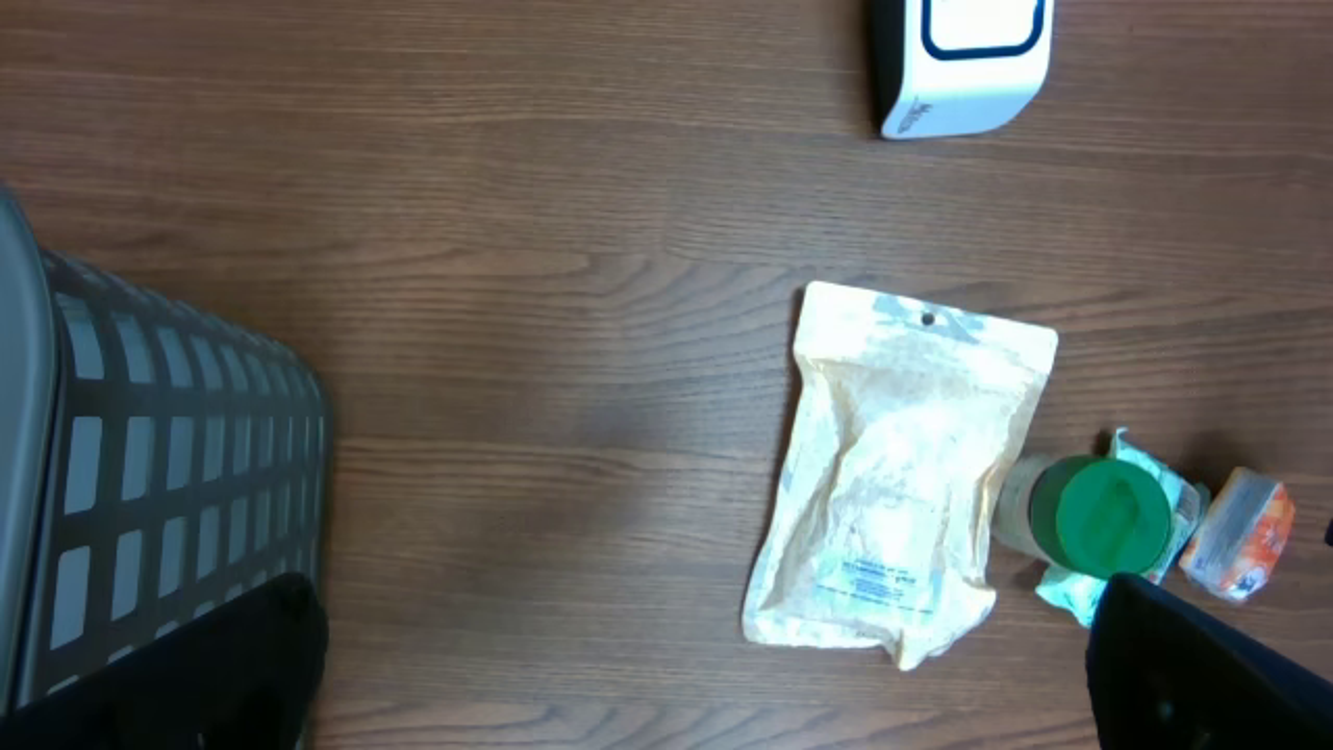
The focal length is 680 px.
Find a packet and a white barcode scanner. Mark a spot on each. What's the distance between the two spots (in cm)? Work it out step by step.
Packet: pixel (923, 373), depth ≈ 41.9 cm
White barcode scanner: pixel (961, 51), depth ≈ 38.5 cm
Gap across the image ≈ 18.5 cm
Depth gap = 41.9 - 38.5 = 3.4 cm
Total distance = sqrt(gap across the image^2 + depth gap^2) = sqrt(18.5^2 + 3.4^2) = 18.8 cm
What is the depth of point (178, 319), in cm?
24.6
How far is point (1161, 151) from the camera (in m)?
0.460
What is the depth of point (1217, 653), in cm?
7.0
